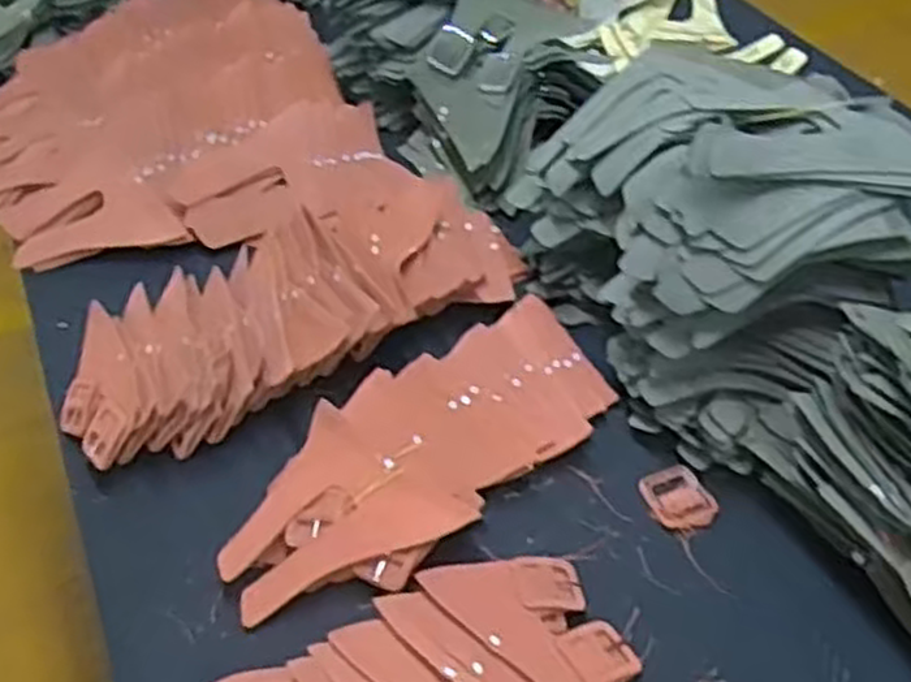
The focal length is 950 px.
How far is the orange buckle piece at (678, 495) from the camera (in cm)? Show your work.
Opposite edges: (664, 468), (698, 529)
Physical span ≈ 5.6 cm
Span in the image = sqrt((698 - 664)^2 + (529 - 468)^2) = 70 px
Depth = focal length * physical span / span in the image = 950 * 5.6 / 70 = 76.0 cm
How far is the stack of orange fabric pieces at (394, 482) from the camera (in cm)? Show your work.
Opposite edges: (240, 615), (577, 344)
Physical span ≈ 36.1 cm
Span in the image = sqrt((577 - 240)^2 + (615 - 344)^2) = 432 px
Depth = focal length * physical span / span in the image = 950 * 36.1 / 432 = 79.4 cm
